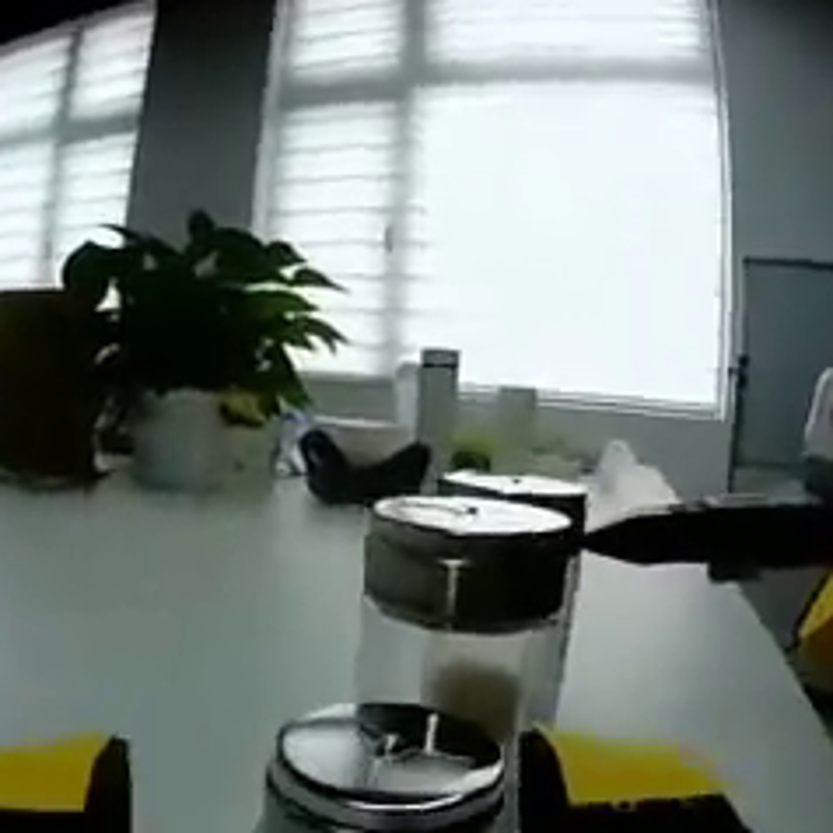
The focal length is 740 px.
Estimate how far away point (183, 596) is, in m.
0.488
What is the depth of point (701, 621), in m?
0.483
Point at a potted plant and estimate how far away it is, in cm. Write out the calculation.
Position in the image: (204, 316)
Opposite edges: (188, 231), (238, 481)
Apparent size = √((238 - 188)² + (481 - 231)²) = 255 px
Physical size ≈ 34.5 cm
Distance from the camera = focal length · physical size / apparent size = 740 · 34.5 / 255 = 100.1 cm
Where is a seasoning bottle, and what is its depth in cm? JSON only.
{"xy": [383, 792], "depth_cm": 10.9}
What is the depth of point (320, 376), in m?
2.642
